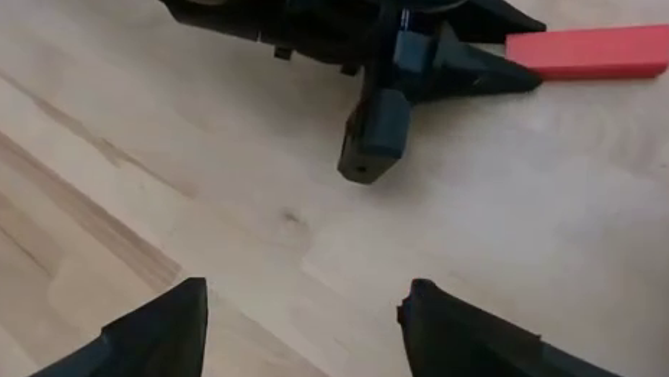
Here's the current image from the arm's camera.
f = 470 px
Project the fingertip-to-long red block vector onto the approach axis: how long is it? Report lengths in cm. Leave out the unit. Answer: 16.1
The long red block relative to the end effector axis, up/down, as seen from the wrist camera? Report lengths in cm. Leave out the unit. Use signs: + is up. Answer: +5.0
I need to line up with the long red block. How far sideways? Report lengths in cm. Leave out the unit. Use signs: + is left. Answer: -17.8
